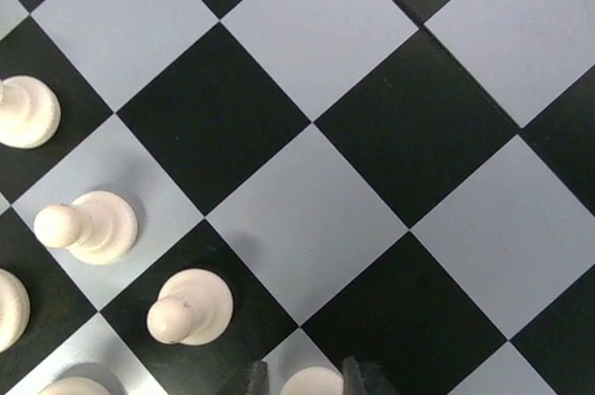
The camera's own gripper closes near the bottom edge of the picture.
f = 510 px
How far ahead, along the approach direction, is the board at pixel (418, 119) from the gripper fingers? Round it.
~4 centimeters

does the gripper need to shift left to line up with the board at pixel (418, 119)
No

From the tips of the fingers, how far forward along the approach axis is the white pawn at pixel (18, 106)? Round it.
~3 centimeters

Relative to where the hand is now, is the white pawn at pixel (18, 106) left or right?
Left

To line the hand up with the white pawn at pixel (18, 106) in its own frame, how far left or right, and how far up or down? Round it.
6 centimeters left / 5 centimeters up

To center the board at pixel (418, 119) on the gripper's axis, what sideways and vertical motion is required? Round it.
2 centimeters right / 4 centimeters up

